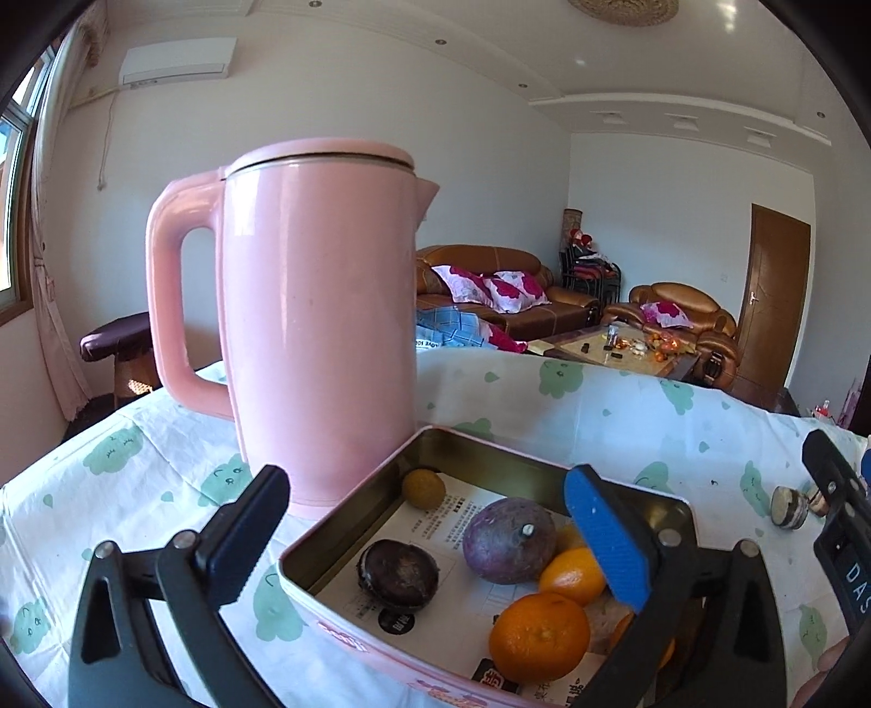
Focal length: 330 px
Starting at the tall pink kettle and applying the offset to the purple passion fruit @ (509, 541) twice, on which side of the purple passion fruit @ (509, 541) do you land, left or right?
Right

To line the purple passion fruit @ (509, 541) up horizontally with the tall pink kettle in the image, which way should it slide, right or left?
Left

